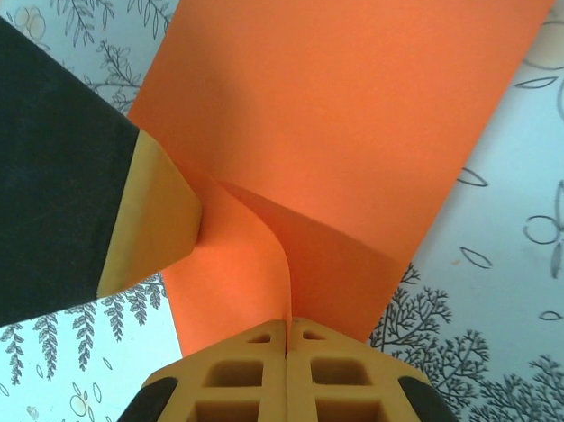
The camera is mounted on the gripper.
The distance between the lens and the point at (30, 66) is 6.1 cm.
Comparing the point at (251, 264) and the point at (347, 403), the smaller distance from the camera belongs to the point at (347, 403).
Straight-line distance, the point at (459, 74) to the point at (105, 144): 8.1 cm.
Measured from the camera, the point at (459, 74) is 8.4 cm away.
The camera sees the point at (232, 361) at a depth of 7.2 cm.
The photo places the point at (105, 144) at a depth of 7.0 cm.
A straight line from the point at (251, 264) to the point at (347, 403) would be 5.0 cm long.
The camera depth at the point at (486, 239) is 8.3 cm.
